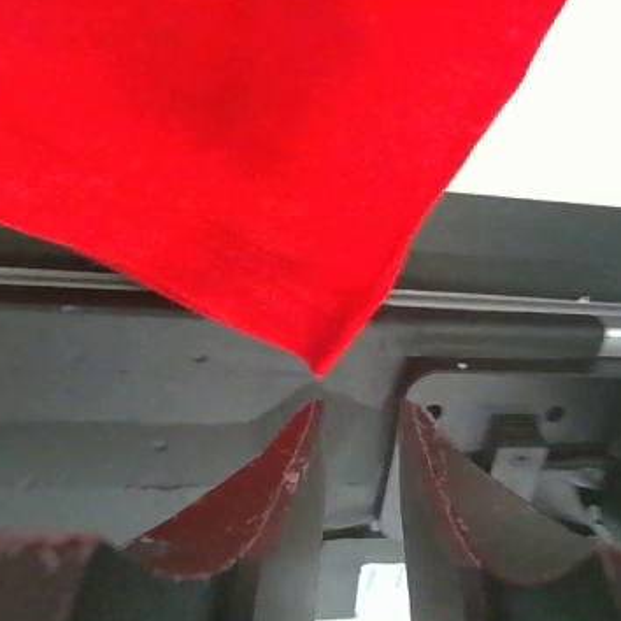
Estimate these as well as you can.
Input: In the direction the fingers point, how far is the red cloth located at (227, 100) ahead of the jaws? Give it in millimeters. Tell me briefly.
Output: 60 mm forward.
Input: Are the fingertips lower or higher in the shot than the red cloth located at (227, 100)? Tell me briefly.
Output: The fingertips are lower in the shot.
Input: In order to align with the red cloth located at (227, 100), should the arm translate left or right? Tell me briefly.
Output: Easy: left.
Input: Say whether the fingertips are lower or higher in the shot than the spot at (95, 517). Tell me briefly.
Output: The fingertips are higher in the shot.
